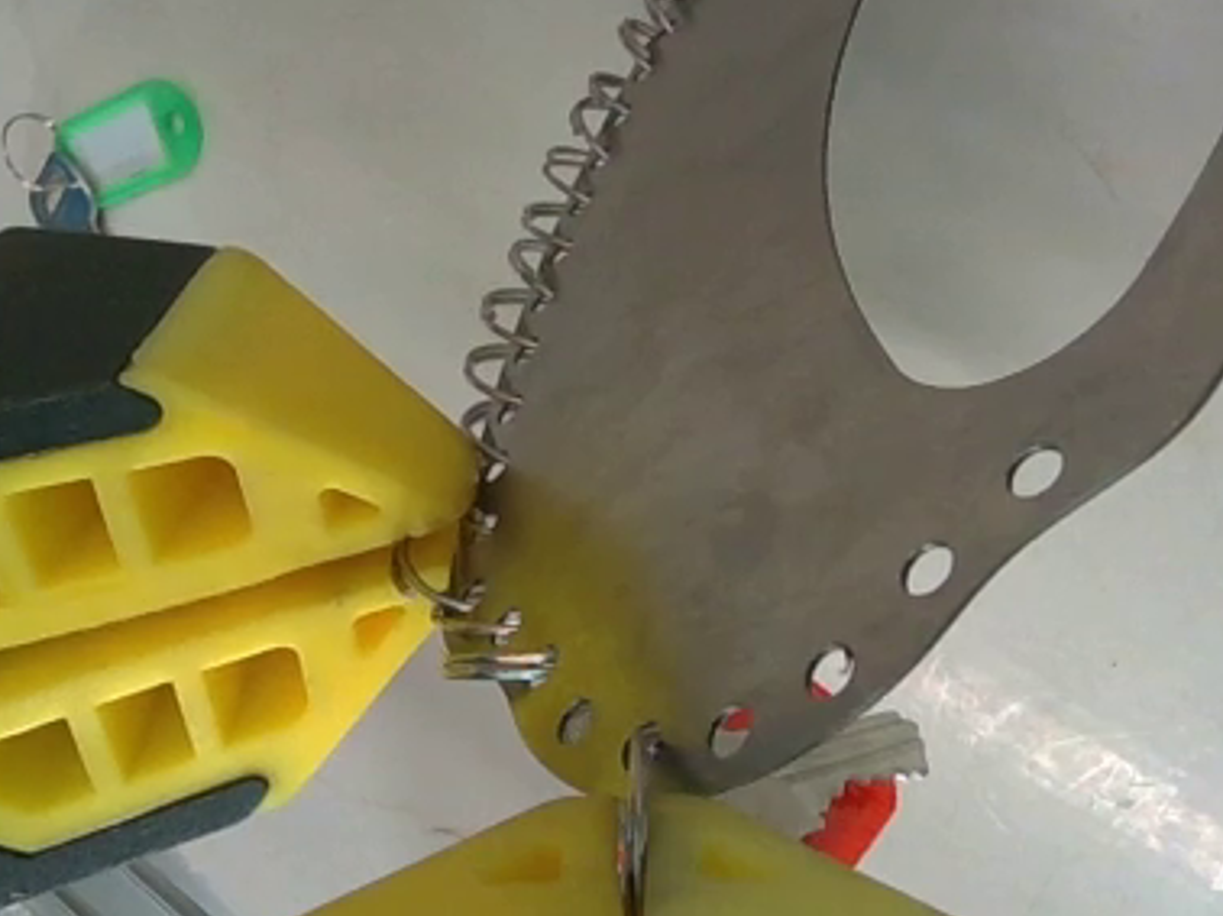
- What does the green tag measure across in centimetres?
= 2.3
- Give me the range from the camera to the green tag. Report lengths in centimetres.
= 29.1
